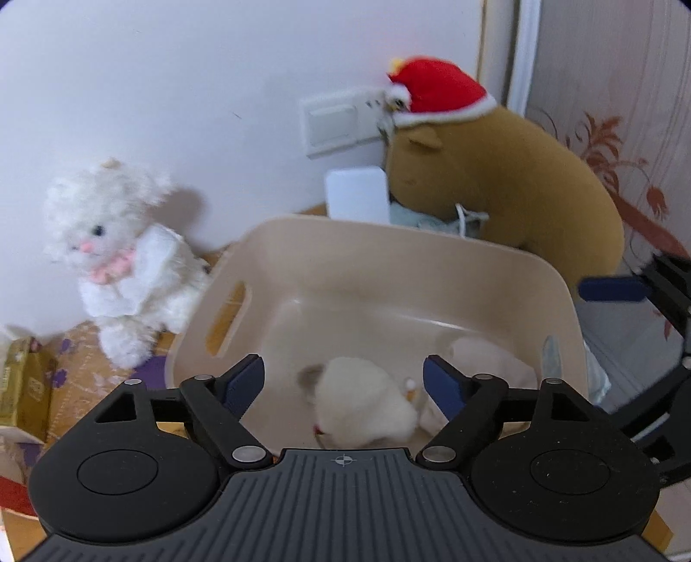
- What's the camera depth reading for the lamb toy at <122, 259>? (in mm) No need to be exact.
= 254
- how far away is the cream plush at <488, 361> from the camera in this shot
(in mm) No need to be exact.
= 243
- how far away is the beige bin at <431, 255> from the camera in this shot
(in mm) No need to be exact.
= 278
- Find the real distance, not the image one, between the cream plush at <488, 361> and the brown plush at <514, 193>. (in mm) No need to be exact.
= 253
- Need depth of the surface at <396, 92> from the camera. (in mm) No need to be exact.
= 381
- Estimate the distance from the camera to the brown plush at <514, 193>. (in mm) No need to be exact.
= 379
